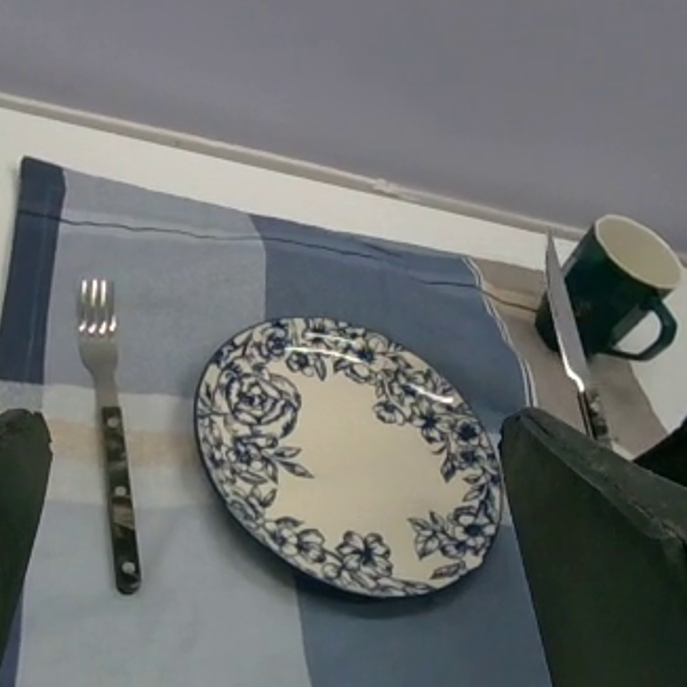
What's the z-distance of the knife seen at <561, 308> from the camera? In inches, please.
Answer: Roughly 26.3in.
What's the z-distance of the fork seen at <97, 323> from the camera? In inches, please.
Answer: Roughly 21.3in.
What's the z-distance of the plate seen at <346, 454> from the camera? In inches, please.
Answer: Roughly 21.5in.
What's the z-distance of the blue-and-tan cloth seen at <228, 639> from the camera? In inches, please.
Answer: Roughly 17.1in.
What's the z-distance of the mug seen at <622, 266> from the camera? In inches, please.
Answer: Roughly 25.2in.
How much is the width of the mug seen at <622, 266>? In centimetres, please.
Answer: About 7.9cm, judging by the image.
